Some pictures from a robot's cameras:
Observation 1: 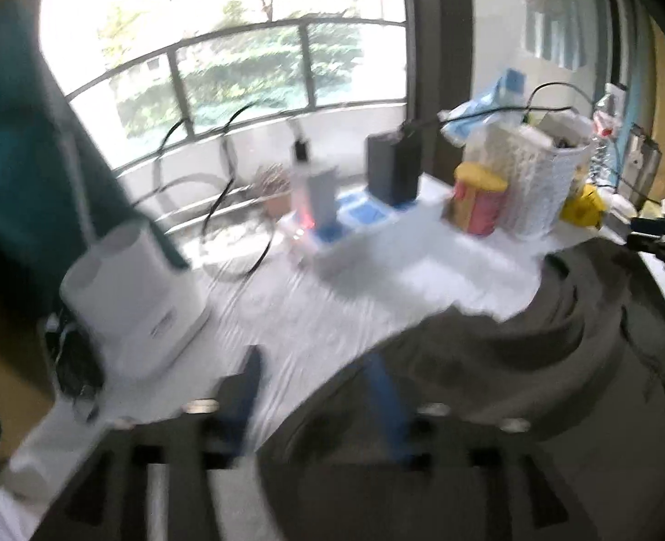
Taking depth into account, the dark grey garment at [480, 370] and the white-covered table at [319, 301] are 13.0 cm apart.
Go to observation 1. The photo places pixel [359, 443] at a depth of 13.5 cm.
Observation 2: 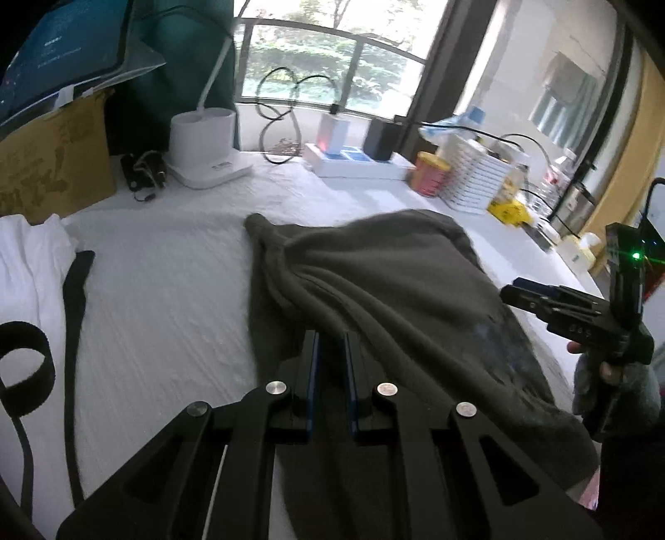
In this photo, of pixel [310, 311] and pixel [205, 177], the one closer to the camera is pixel [310, 311].
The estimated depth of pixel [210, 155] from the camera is 26.9 cm.
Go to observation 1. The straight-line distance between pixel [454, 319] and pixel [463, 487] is 15.3 cm.
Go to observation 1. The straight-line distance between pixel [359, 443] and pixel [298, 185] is 19.3 cm.
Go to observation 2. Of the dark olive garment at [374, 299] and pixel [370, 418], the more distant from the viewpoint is the dark olive garment at [374, 299].
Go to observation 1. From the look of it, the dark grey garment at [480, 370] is 15.8 cm from the camera.
